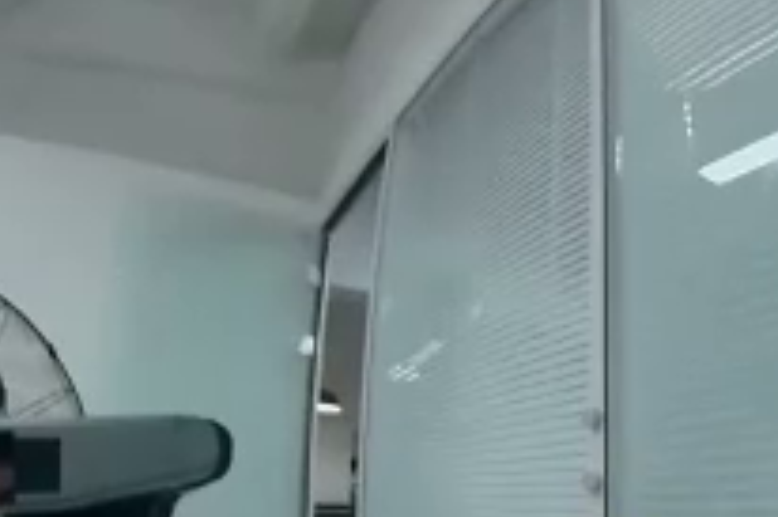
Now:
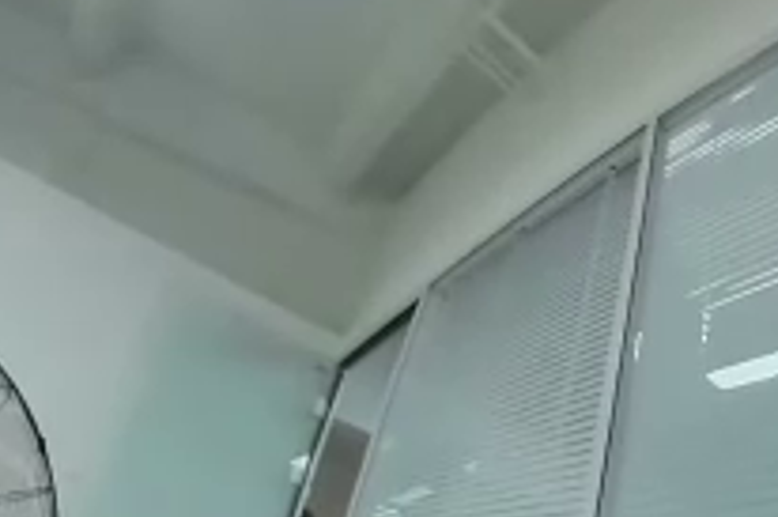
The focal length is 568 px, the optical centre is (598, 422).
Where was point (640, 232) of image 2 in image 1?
[601, 7]
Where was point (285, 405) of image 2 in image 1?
[278, 280]
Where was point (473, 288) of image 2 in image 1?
[441, 110]
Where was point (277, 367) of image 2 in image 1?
[261, 244]
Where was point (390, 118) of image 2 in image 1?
out of view
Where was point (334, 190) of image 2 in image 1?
[275, 56]
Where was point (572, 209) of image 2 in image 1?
[527, 4]
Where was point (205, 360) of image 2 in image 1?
[190, 254]
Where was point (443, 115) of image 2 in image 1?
out of view
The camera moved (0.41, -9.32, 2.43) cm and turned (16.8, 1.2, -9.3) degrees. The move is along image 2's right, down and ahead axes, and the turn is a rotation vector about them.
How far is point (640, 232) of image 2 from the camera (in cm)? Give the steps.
Match in image 1: (601, 7)
Lens distortion: too large to triangulate
Depth ≈ 113.0 cm
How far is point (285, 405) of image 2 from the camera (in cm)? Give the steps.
Match in image 1: (278, 280)
Lens distortion: too large to triangulate
Depth ≈ 235.3 cm
